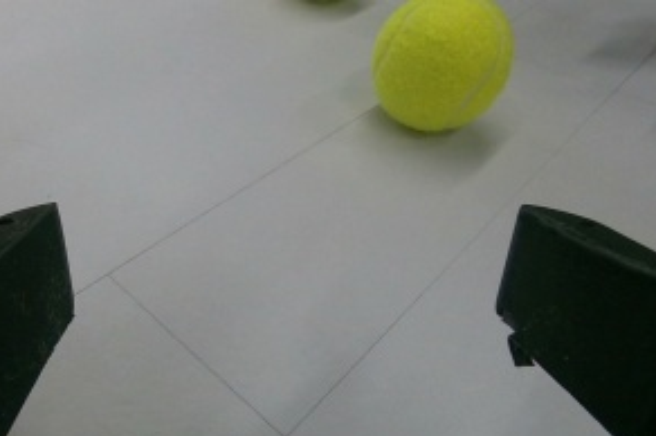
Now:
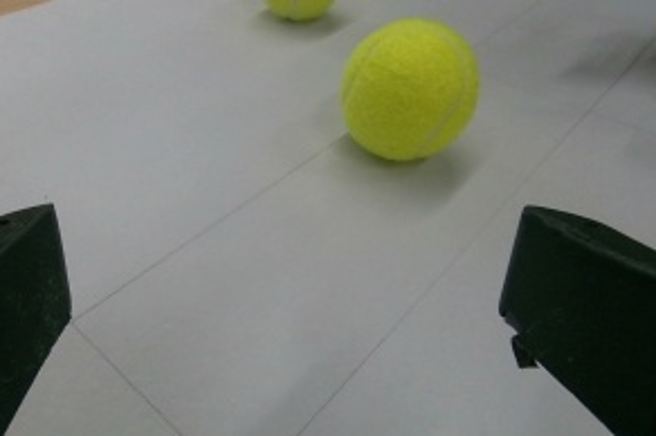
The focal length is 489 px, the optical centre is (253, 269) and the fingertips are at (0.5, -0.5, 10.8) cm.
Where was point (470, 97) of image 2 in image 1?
[504, 66]
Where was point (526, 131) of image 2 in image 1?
[554, 108]
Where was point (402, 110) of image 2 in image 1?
[436, 76]
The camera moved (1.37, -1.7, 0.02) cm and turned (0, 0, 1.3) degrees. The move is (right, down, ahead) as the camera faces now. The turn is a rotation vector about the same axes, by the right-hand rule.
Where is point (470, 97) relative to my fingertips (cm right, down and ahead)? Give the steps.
Same point in image 1: (504, 66)
Lens distortion: small
Without the rotation = (504, 66) rotated by (0, 0, -1.3) degrees = (499, 60)
Disparity in y = 60 - 97 = -37 px
Pixels from centre = 60 - 269 = -209 px
Depth = (focal length * move down - pixels from centre * move ahead) / disparity = (489 * (-1.7) - (-209) * 0.02) / (-37) = (-831.3 - (-4.18)) / (-37) = -827.12 / (-37) = 22.4 cm
Right of the camera = (x - centre x) * depth / focal length = (470 - 253) * 22.4 / 489 = 9.9 cm
Down from the camera = (y - centre y) * depth / focal length = (97 - 269) * 22.4 / 489 = -7.9 cm
Offset = (right, down, depth) - fingertips = (9.9, -7.9, 22.4) - (0.5, -0.5, 10.8) = (9.4, -7.4, 11.6) cm
If I closed now, would that point be between the fingertips? no
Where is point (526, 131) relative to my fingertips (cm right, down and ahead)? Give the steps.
Same point in image 1: (554, 108)
Lens distortion: small
Without the rotation = (554, 108) rotated by (0, 0, -1.3) degrees = (550, 101)
Disparity in y = 101 - 131 = -30 px
Pixels from centre = 101 - 269 = -168 px
Depth = (focal length * move down - pixels from centre * move ahead) / disparity = (489 * (-1.7) - (-168) * 0.02) / (-30) = (-831.3 - (-3.36)) / (-30) = -827.94 / (-30) = 27.6 cm
Right of the camera ~ 15.6 cm
Down from the camera ~ -7.9 cm
Offset = (right, down, depth) - fingertips = (15.6, -7.9, 27.6) - (0.5, -0.5, 10.8) = (15.1, -7.4, 16.8) cm
If I closed now, would that point be between the fingertips? no
